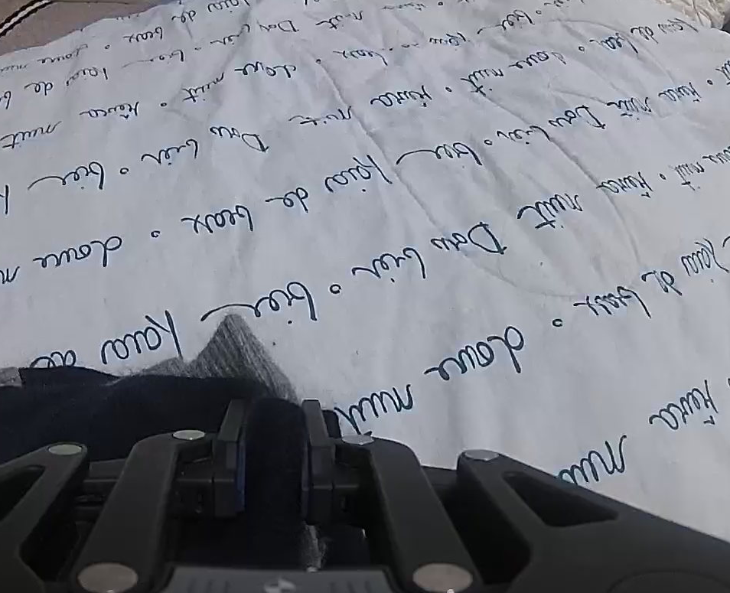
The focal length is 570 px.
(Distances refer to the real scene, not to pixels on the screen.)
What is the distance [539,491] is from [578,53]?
0.409 m

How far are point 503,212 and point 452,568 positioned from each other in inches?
10.11

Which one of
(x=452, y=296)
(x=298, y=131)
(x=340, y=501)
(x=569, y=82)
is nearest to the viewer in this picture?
(x=340, y=501)

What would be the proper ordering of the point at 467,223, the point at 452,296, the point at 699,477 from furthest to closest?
1. the point at 467,223
2. the point at 452,296
3. the point at 699,477

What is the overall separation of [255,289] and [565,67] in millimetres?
294

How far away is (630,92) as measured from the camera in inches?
14.91

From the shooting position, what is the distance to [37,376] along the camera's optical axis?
0.703ft

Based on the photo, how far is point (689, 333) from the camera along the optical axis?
25.2 centimetres

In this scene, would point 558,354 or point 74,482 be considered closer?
point 74,482

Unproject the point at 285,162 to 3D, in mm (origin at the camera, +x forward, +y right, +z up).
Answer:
(324, -46, 78)

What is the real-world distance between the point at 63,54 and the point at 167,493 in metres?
0.480

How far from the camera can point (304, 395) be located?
22.8 cm

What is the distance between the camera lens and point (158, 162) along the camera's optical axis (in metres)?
0.320

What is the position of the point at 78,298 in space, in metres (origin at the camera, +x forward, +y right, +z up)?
(0.250, -0.137, -0.002)

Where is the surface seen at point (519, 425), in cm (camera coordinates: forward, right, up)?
(22.3, 6.4, -5.2)

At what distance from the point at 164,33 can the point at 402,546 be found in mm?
479

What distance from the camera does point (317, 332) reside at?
0.815 ft

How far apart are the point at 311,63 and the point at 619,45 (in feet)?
0.829

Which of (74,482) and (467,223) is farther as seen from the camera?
(467,223)

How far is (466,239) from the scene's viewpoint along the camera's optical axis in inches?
11.37

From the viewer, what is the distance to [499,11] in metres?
0.448

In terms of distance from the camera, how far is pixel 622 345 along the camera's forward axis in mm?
246

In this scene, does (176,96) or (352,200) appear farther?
(176,96)
